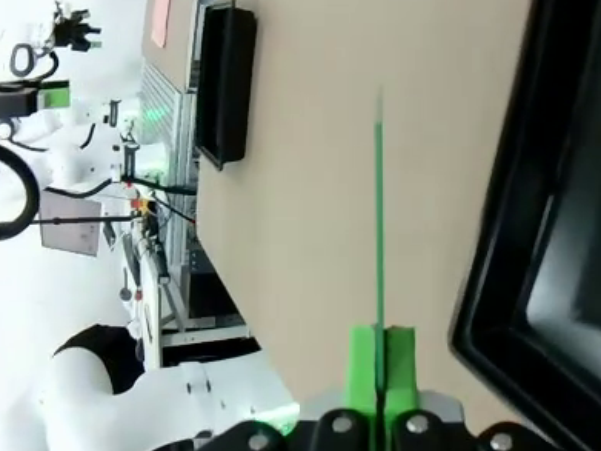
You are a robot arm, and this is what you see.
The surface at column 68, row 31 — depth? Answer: About 1.576 m
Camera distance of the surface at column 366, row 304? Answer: About 0.380 m
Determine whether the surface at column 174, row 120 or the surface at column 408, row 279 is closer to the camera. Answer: The surface at column 408, row 279
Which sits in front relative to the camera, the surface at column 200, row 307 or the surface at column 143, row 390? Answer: The surface at column 143, row 390
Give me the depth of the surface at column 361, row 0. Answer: About 0.369 m
